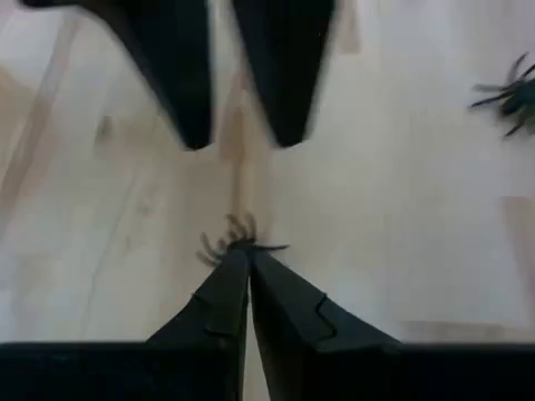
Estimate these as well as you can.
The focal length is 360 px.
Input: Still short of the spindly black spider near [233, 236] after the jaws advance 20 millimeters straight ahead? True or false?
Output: true
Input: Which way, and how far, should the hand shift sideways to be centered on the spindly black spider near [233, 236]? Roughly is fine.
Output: left by 3 millimeters
